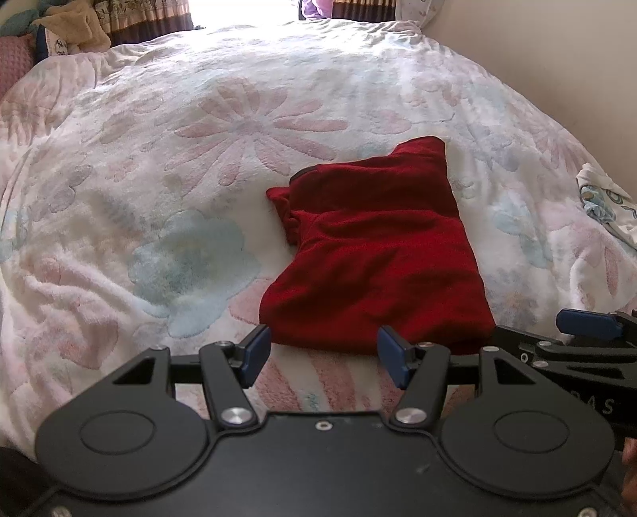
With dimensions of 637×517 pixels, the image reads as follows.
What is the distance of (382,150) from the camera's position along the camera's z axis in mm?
456

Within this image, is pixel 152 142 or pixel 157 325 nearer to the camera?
pixel 157 325

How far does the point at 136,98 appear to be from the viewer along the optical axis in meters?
0.531

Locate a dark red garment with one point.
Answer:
(374, 254)

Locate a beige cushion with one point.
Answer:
[80,28]

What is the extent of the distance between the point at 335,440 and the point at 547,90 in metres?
1.689

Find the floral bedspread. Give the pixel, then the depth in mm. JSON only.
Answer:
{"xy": [198, 158], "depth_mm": 415}

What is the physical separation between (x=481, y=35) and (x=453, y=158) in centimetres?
151.8

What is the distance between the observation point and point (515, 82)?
111.4cm

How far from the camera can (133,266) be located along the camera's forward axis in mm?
303

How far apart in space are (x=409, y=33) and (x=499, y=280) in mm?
1523

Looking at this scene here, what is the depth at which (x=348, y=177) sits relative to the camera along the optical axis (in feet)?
1.113

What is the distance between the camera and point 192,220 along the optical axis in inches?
13.78

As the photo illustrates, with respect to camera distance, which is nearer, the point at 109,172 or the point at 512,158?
the point at 109,172

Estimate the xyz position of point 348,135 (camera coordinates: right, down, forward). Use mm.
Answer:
(50, -210, 478)

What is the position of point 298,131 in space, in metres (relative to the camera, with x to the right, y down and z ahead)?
(-0.035, -0.213, 0.471)

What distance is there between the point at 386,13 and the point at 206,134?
1.921 meters

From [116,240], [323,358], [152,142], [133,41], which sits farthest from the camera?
[133,41]

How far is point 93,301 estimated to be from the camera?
25.9 centimetres

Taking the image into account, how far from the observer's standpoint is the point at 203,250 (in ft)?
1.084
